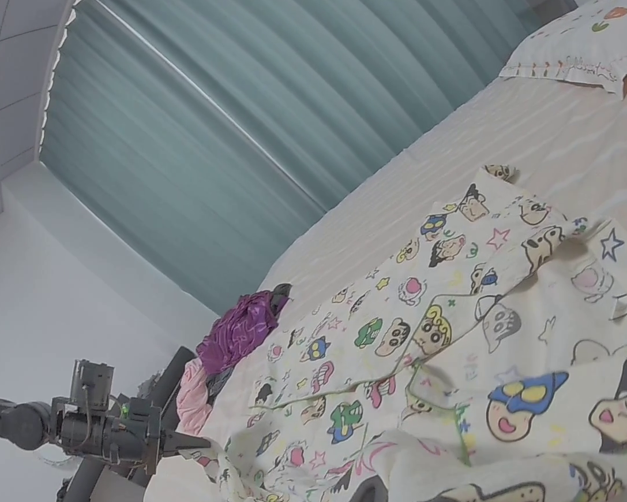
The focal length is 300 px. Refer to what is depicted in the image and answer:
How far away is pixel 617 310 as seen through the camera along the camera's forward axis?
0.12 metres

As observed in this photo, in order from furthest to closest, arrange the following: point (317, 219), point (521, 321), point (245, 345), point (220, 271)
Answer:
point (220, 271)
point (317, 219)
point (245, 345)
point (521, 321)

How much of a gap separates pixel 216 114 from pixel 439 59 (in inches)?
50.20

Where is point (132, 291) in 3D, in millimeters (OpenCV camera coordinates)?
(-1630, 288, 2553)

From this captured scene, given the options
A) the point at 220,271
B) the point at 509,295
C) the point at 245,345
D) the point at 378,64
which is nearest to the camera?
the point at 509,295

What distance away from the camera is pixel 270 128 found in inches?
69.73

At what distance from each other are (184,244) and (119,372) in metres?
1.23

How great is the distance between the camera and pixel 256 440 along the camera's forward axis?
0.39 m

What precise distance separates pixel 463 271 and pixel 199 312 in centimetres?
288.9

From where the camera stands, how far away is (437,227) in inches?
16.10

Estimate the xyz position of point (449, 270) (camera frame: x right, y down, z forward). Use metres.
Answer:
(0.155, 0.018, 0.321)

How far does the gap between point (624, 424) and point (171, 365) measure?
2866 millimetres

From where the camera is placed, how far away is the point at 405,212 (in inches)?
23.94

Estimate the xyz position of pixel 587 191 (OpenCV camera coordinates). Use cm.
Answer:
(26.4, -7.6, 22.2)

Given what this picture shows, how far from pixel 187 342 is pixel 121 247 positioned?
3.510 feet

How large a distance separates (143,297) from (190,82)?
1.80 m

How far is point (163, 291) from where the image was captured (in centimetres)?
272.6

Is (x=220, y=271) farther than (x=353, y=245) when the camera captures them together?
Yes

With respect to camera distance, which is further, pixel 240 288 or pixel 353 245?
pixel 240 288

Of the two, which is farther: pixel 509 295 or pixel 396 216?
pixel 396 216

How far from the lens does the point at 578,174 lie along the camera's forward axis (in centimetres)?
25.1

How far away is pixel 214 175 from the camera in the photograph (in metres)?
2.04

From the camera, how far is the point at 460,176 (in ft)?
1.72
